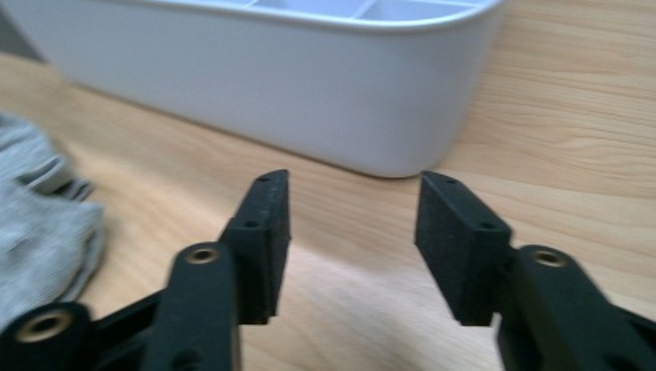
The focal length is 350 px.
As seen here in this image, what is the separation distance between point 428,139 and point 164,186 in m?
0.135

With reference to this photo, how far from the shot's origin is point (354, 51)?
0.117m

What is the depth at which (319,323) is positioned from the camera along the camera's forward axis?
0.128 meters

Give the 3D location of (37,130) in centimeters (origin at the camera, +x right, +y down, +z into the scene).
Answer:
(-17.3, -3.3, 20.4)

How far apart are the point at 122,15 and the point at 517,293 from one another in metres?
0.190

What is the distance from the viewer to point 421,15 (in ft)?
0.790

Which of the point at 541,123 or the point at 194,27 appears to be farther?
the point at 541,123

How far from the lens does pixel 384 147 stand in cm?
14.8

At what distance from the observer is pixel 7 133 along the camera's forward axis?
0.664 ft

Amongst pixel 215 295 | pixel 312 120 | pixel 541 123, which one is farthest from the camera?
pixel 541 123

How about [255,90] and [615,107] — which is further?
[615,107]

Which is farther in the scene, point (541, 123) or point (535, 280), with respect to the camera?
point (541, 123)

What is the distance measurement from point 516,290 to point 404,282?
0.235 ft

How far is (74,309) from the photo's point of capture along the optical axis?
0.059 metres

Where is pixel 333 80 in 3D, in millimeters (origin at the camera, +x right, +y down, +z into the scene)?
(2, -39, 131)

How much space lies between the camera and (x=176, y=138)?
0.678 feet

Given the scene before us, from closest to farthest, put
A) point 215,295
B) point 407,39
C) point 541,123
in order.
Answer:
point 215,295 → point 407,39 → point 541,123

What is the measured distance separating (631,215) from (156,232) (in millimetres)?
209

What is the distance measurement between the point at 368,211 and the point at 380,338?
0.056 meters

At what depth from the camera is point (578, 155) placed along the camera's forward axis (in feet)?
0.556

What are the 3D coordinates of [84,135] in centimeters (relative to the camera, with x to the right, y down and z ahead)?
(-15.5, -3.2, 21.8)

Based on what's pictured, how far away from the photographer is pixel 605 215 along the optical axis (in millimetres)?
146

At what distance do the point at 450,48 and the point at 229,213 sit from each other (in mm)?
117
